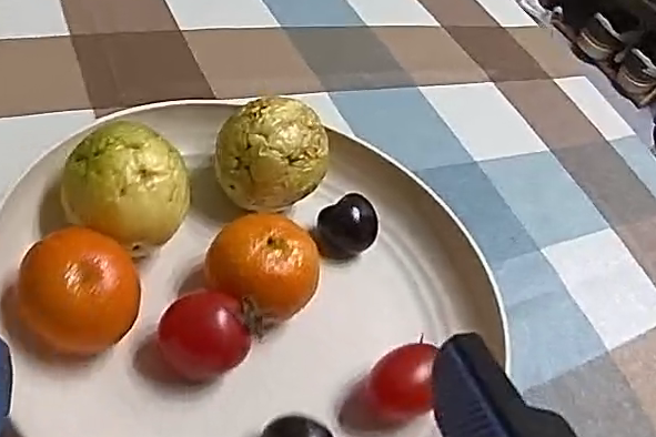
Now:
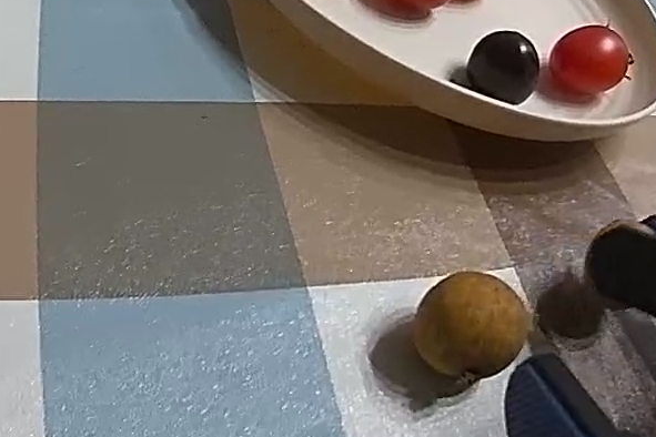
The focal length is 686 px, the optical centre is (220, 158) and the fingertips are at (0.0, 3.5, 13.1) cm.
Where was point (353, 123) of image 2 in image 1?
out of view
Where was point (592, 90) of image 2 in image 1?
[410, 417]
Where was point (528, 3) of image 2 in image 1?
[352, 298]
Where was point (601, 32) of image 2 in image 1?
[417, 356]
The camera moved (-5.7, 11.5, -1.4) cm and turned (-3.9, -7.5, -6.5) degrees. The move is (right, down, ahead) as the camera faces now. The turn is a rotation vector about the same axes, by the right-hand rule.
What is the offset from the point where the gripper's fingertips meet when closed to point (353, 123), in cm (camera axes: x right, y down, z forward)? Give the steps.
Match in image 1: out of view, so can't triangulate
Depth by eye ≈ 21.1 cm
Right of the camera = (x - centre x) × depth / focal length = (353 - 220) × 21.1 / 686 = 4.1 cm
Down from the camera = (y - centre y) × depth / focal length = (123 - 158) × 21.1 / 686 = -1.1 cm
From the fingertips = (right, down, depth) - fingertips = (4.1, -1.1, 21.1) - (0.0, 3.5, 13.1) = (4.1, -4.6, 8.0) cm
Is that point where the fingertips would close? no
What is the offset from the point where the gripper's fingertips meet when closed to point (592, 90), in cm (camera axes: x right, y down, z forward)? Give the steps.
Match in image 1: (410, 417)
Lens distortion: too large to triangulate
Depth by eye ≈ 22.9 cm
Right of the camera ≈ 13.9 cm
Down from the camera ≈ -2.6 cm
From the fingertips = (right, down, depth) - fingertips = (13.9, -2.6, 22.9) - (0.0, 3.5, 13.1) = (13.9, -6.1, 9.8) cm
Is that point where the fingertips would close? no
